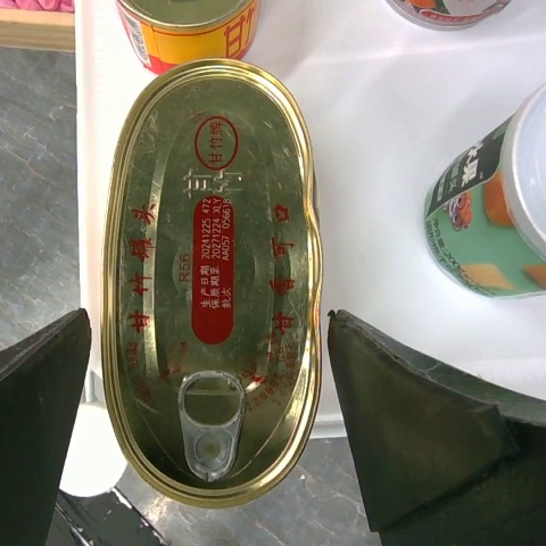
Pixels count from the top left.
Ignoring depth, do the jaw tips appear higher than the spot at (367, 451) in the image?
Yes.

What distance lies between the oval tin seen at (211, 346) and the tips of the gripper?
About 0.4 in straight-line.

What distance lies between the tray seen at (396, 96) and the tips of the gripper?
About 5.3 in straight-line.

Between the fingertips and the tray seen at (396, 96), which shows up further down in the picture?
In the picture, the fingertips appear further down.

